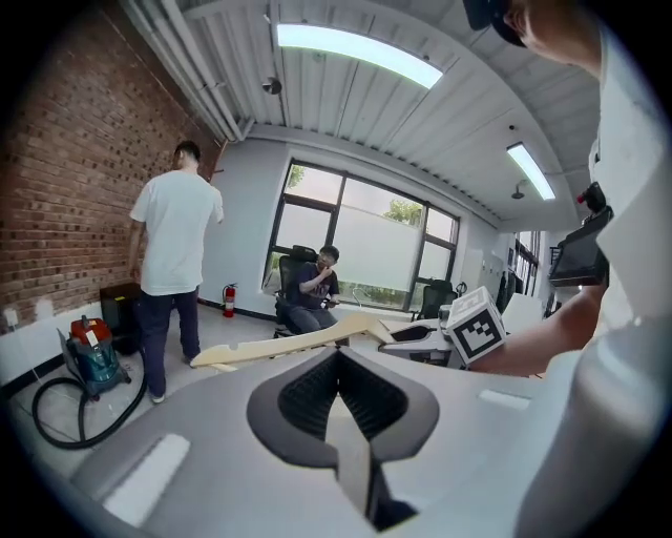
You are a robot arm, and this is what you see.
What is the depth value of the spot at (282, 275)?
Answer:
147 cm, roughly.
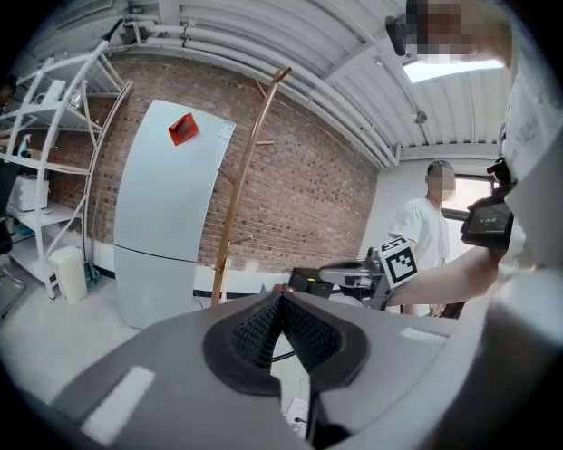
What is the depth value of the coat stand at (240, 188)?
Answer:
47 cm, roughly.
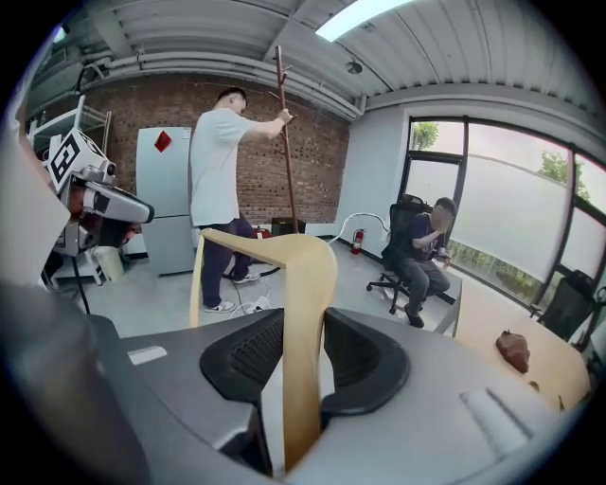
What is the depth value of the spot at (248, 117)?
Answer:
155 cm, roughly.
